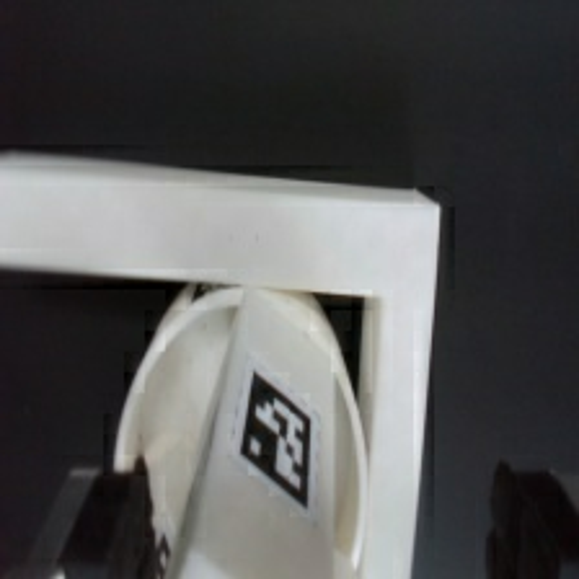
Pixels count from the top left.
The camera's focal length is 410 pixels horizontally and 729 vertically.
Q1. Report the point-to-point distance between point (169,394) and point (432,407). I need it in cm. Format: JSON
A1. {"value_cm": 12.0}

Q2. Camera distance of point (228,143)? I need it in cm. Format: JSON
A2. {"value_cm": 17.1}

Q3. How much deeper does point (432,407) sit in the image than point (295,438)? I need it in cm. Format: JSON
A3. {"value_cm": 7.6}

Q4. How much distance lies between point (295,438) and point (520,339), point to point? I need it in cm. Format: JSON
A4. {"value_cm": 12.7}

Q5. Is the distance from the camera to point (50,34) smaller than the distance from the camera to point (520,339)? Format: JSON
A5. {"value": true}

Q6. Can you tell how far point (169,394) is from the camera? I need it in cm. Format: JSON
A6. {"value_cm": 17.7}

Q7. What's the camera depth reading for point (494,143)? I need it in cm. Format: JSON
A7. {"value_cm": 17.6}

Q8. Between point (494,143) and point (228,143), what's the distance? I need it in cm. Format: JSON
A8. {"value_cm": 11.4}

